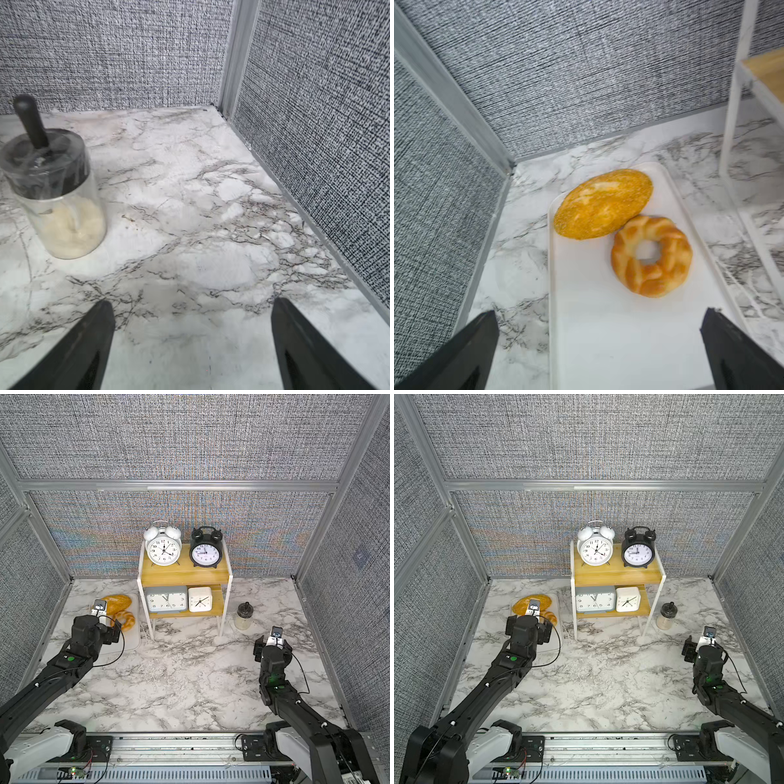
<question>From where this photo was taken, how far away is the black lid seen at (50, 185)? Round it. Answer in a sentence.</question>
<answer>That's 0.17 m.</answer>
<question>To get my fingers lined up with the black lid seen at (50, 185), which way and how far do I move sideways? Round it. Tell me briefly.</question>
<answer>Just about 0.11 m left.</answer>
